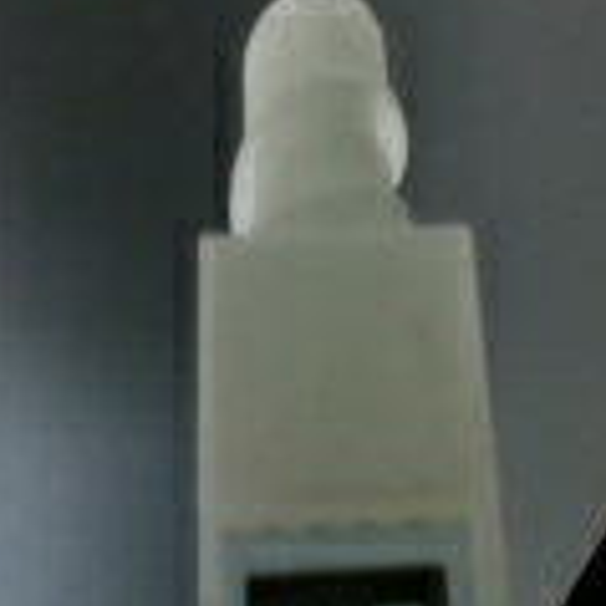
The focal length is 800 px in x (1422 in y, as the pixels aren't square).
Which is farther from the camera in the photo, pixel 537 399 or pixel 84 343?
pixel 537 399

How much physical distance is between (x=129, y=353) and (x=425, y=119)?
0.364 feet

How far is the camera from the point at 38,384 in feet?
0.919

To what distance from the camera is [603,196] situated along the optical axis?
26.6 centimetres

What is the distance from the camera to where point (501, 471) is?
345 mm

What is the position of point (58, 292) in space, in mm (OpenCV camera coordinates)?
(-79, -2, 259)

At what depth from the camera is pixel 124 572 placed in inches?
13.75

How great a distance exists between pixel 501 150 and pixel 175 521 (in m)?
0.163

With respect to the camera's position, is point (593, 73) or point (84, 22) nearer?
point (84, 22)

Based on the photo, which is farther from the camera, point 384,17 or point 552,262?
point 552,262

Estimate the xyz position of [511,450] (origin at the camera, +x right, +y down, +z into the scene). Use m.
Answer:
(0.088, 0.035, 0.338)

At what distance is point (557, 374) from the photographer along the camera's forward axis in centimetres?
31.4

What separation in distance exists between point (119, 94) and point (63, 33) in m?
0.018

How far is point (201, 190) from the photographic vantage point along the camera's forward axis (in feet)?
0.802

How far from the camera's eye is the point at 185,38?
0.217 m

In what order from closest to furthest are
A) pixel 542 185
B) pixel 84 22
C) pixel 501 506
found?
1. pixel 84 22
2. pixel 542 185
3. pixel 501 506

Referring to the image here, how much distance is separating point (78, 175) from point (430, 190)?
0.354 ft

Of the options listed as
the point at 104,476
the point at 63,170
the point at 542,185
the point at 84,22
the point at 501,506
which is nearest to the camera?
the point at 84,22

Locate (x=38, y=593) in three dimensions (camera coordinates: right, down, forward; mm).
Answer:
(-115, 71, 350)

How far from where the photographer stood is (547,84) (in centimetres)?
23.9

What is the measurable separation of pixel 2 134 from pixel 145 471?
0.364 ft

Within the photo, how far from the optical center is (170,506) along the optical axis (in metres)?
0.328
